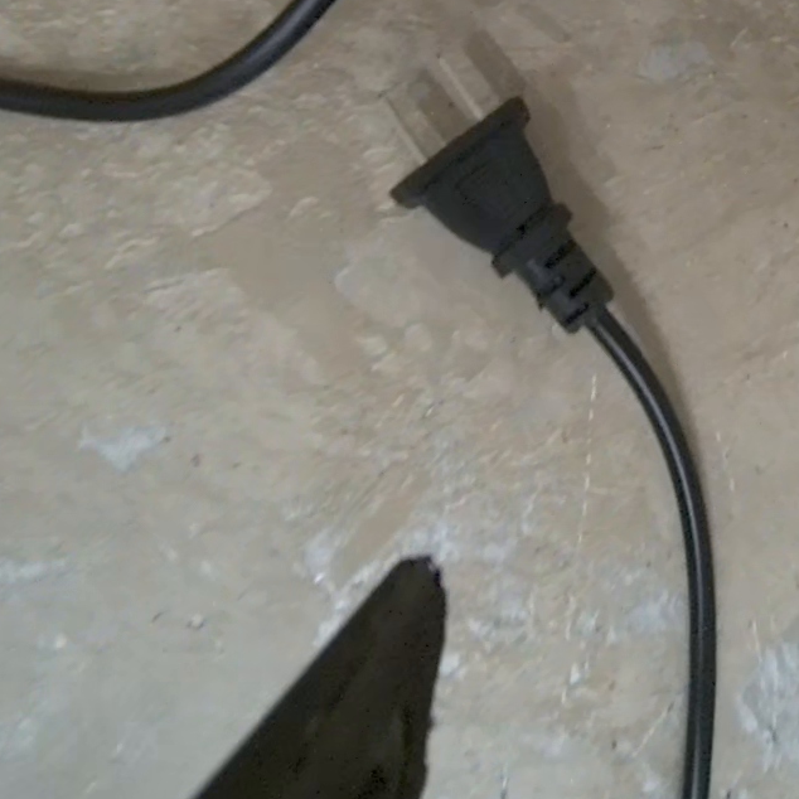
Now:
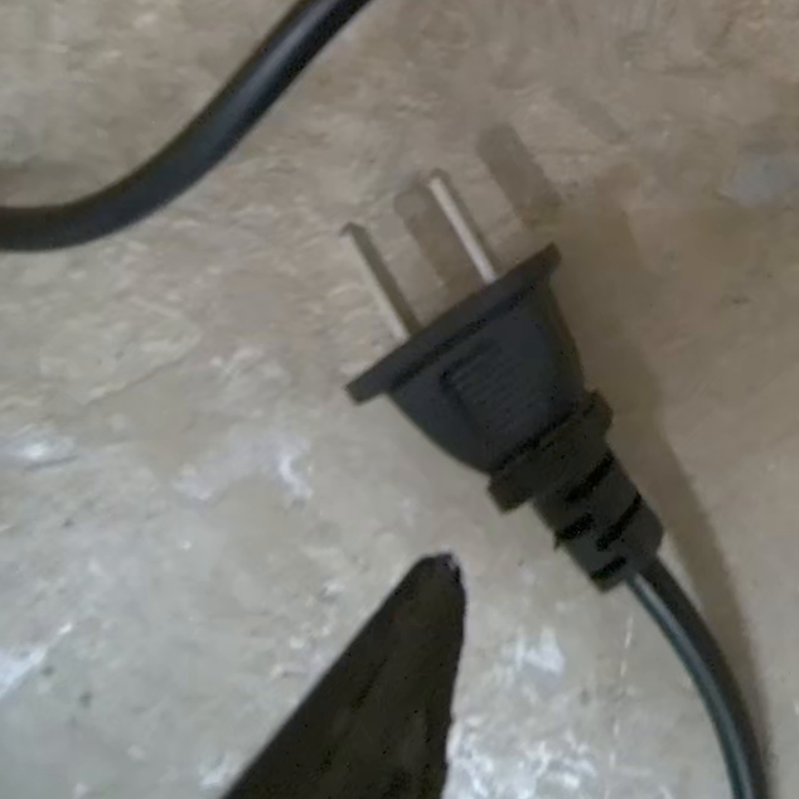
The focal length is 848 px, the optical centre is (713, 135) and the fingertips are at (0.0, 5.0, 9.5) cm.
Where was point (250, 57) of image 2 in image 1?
out of view
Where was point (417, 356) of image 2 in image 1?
[437, 169]
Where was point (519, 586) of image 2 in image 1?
[515, 359]
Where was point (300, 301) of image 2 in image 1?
[343, 161]
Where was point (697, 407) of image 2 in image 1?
[632, 224]
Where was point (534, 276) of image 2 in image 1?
[515, 116]
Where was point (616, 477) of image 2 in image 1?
[578, 254]
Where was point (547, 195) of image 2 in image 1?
[516, 79]
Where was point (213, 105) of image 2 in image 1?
[274, 22]
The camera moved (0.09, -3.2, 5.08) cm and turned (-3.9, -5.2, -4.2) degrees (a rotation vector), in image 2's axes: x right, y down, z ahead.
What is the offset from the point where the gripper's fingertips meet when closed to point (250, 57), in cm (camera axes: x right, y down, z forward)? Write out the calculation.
In image 1: out of view, so can't triangulate
Depth: about 10.7 cm
Right of the camera = (x - centre x) * depth / focal length = (250 - 713) * 10.7 / 848 = -5.8 cm
Down from the camera = (y - centre y) * depth / focal length = (57 - 135) * 10.7 / 848 = -1.0 cm
From the fingertips = (right, down, depth) - fingertips = (-5.8, -1.0, 10.7) - (0.0, 5.0, 9.5) = (-5.8, -6.0, 1.2) cm
Would closing now pinch that exact spot? no
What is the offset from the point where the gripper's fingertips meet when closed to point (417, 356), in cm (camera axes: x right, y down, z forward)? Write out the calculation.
In image 1: (437, 169)
Lens distortion: small
Without the rotation = (437, 169) rotated by (3.9, 5.2, 4.2) degrees = (520, 94)
Shift in y = 94 - 356 = -262 px
Pixels from centre = 94 - 135 = -41 px
Depth = (focal length * move down - pixels from centre * move ahead) / shift = (848 * (-3.2) - (-41) * 5.08) / (-262) = (-2713.6 - (-208.28)) / (-262) = -2505.32 / (-262) = 9.6 cm
Right of the camera: about -3.3 cm
Down from the camera: about 2.3 cm
From the fingertips = (right, down, depth) - fingertips = (-3.3, 2.3, 9.6) - (0.0, 5.0, 9.5) = (-3.3, -2.7, 0.1) cm
Would closing now pinch that exact spot? no
